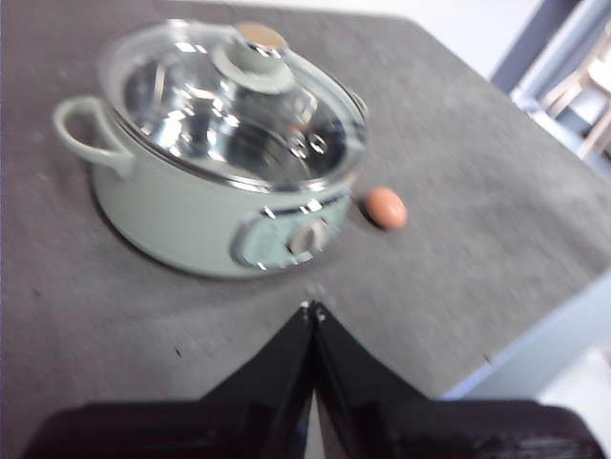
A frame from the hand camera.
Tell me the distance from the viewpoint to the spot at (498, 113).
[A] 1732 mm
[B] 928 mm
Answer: B
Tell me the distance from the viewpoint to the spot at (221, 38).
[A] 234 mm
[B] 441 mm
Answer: B
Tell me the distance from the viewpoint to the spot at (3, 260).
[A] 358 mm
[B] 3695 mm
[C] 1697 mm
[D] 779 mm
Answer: A
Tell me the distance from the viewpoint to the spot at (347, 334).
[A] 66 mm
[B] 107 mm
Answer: B
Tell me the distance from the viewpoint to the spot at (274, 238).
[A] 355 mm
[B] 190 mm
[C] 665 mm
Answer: A
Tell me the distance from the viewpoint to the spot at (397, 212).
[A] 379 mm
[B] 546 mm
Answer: B
